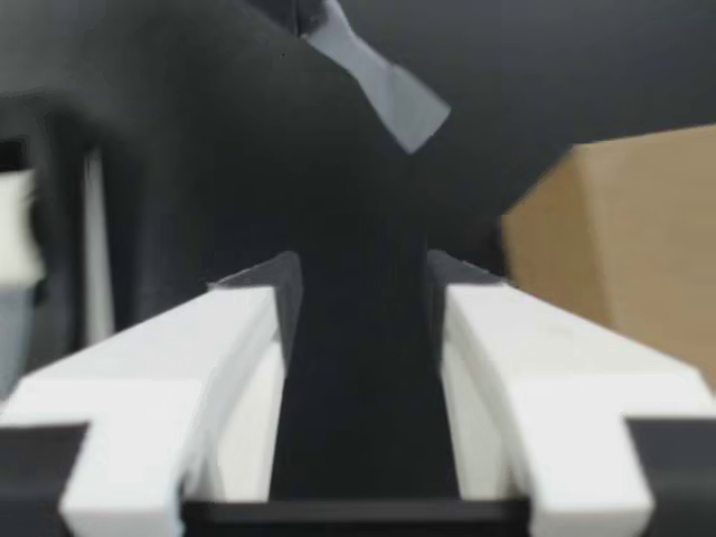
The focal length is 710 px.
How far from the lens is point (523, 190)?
0.384m

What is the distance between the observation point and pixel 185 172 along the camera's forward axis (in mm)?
378

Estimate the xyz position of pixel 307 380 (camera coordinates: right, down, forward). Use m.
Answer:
(-0.024, 0.053, 0.367)

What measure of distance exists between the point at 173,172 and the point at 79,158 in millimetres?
47

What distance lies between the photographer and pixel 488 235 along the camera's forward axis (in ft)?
1.246

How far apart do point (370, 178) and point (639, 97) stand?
15.8 centimetres

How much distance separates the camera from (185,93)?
38.3 cm

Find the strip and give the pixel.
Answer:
(378, 76)

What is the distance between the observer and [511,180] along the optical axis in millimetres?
385

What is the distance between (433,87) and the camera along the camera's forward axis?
390 millimetres

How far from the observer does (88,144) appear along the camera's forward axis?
37.4cm

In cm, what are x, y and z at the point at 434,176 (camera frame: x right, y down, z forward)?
(4.3, -5.5, 38.4)

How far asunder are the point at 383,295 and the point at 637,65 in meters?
0.194

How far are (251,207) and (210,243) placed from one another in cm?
2.8

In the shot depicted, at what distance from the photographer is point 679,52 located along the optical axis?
0.402m
